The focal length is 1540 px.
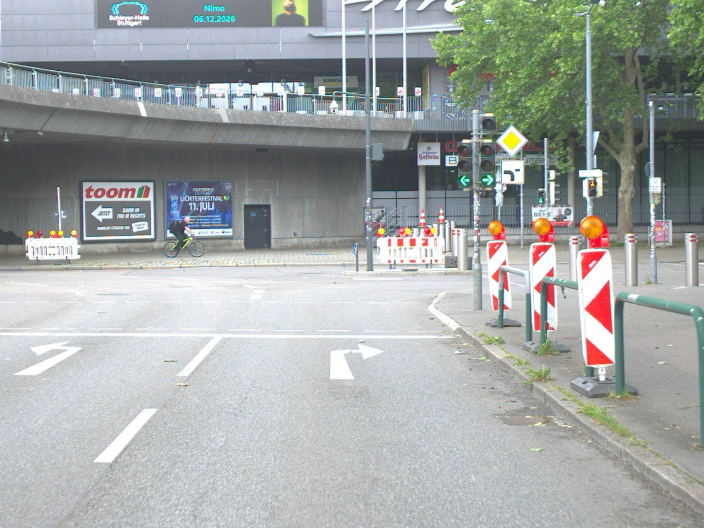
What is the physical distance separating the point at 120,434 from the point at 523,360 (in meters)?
6.92

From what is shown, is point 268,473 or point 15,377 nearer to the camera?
point 268,473

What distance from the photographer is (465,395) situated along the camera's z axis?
14640mm

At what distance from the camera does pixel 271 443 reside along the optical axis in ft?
36.4

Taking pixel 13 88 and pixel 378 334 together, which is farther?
pixel 13 88

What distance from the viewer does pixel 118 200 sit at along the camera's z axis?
6914cm

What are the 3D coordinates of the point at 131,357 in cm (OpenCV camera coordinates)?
(-262, 110, 1833)

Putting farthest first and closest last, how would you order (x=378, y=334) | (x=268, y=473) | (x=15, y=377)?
(x=378, y=334), (x=15, y=377), (x=268, y=473)

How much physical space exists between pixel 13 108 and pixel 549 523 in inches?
2003

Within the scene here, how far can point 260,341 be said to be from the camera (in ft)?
69.5

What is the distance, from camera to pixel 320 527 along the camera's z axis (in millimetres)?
7997

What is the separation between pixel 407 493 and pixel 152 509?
159 centimetres

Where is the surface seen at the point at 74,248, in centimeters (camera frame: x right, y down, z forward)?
(-1088, -61, 6043)

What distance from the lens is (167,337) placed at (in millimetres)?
21725

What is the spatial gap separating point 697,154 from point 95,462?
236 ft

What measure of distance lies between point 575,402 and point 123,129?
51927 mm

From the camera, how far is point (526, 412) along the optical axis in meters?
13.5

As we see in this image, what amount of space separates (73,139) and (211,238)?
28.2 feet

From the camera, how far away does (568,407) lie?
13.4 metres

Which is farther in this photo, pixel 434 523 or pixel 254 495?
pixel 254 495

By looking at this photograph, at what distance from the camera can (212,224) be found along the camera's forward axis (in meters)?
72.1

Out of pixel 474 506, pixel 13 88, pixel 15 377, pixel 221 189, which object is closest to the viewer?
pixel 474 506

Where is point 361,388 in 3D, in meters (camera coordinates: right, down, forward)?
(0.10, 1.21, 15.08)
